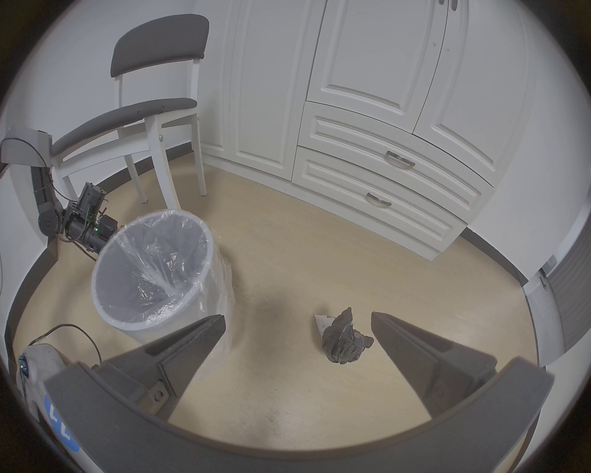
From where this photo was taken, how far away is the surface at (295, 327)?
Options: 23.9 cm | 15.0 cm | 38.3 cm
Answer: 38.3 cm
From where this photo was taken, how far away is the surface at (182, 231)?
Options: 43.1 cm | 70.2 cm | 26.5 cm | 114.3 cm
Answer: 26.5 cm
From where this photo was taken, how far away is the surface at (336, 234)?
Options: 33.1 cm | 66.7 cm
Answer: 66.7 cm
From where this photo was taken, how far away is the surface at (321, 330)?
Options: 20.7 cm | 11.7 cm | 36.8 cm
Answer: 36.8 cm
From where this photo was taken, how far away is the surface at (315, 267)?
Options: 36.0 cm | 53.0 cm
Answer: 53.0 cm
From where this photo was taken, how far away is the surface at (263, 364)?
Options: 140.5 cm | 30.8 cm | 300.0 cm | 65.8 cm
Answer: 30.8 cm
